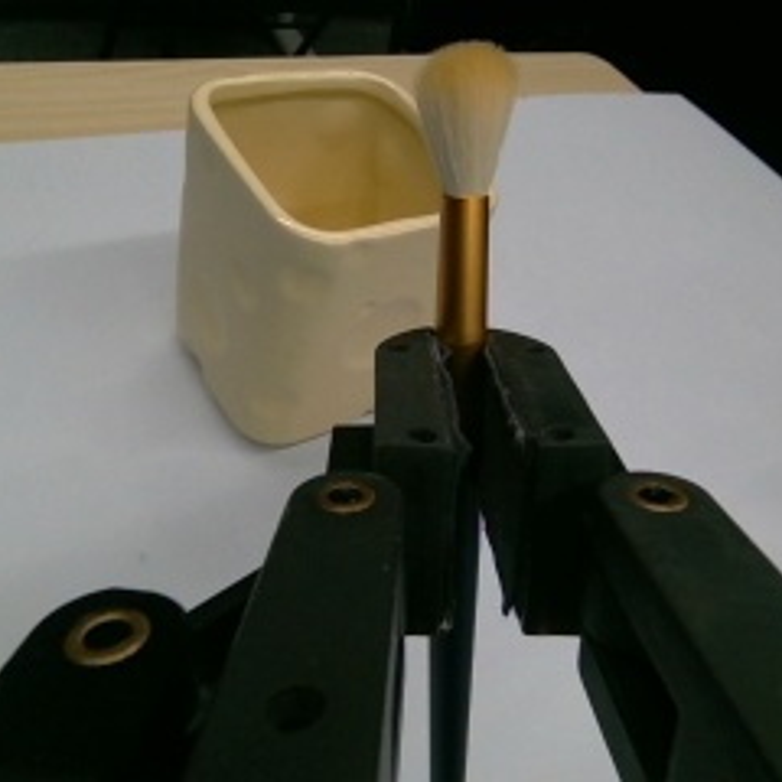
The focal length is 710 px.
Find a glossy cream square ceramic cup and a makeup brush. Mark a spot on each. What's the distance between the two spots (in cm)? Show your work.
Glossy cream square ceramic cup: pixel (311, 177), depth ≈ 27.0 cm
Makeup brush: pixel (464, 89), depth ≈ 9.1 cm
Offset in the image plane ≈ 6.2 cm
Depth offset = 27.0 − 9.1 = 17.9 cm
Total distance = √(offset in the image plane² + depth offset²) = √(6.2² + 17.9²) = 18.9 cm
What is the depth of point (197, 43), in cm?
157.5
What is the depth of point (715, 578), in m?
0.061
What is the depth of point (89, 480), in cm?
24.1
